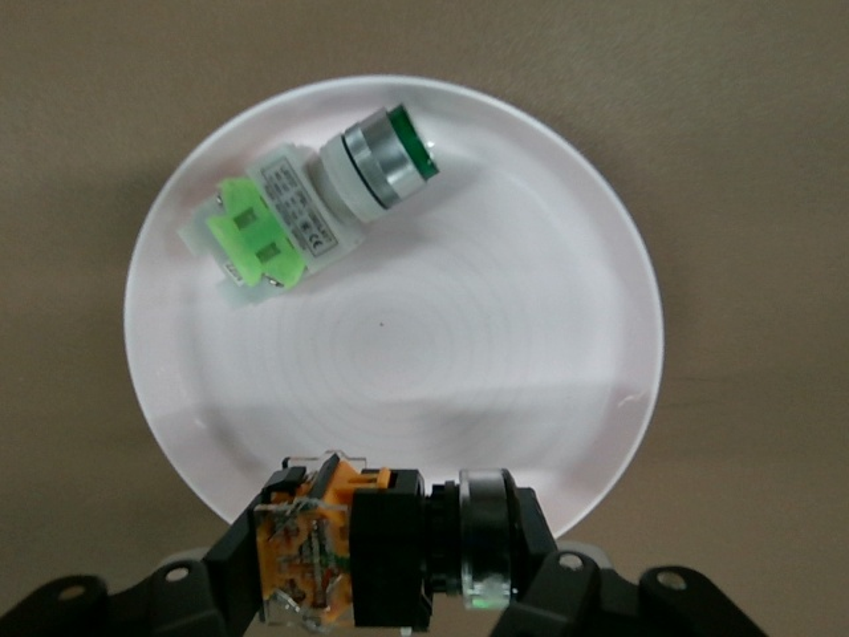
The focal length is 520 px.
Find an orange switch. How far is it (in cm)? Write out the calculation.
Position in the image: (378, 544)
Opposite edges: (256, 541), (555, 541)
Size in pixels = 555 - 256 = 299 px
True size: about 7.5 cm
Depth = focal length * true size / size in pixels = 520 * 7.5 / 299 = 13.0 cm
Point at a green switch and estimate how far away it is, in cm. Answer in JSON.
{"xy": [319, 199], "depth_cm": 15.0}
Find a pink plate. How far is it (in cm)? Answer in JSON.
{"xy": [584, 345], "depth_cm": 18.7}
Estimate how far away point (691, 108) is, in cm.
16.4
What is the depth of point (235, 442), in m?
0.21
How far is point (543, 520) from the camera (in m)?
0.13
